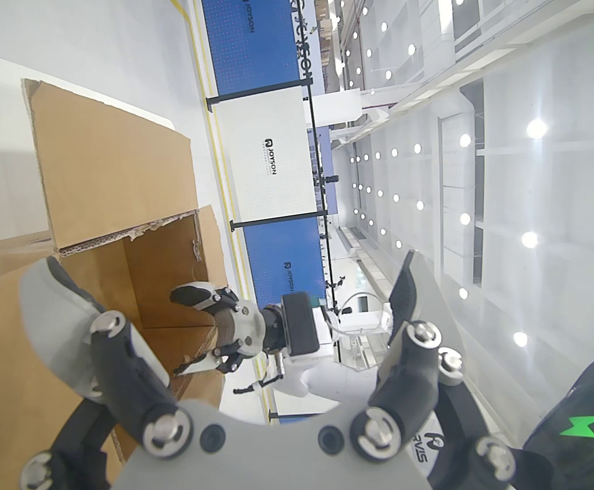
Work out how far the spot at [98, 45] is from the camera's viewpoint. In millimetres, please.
1300mm
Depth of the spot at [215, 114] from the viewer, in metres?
2.959m
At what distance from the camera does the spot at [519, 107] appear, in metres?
3.884m
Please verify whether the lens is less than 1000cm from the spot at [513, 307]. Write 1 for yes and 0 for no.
1
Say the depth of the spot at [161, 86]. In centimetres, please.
196.1cm
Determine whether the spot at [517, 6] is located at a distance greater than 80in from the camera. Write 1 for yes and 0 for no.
1
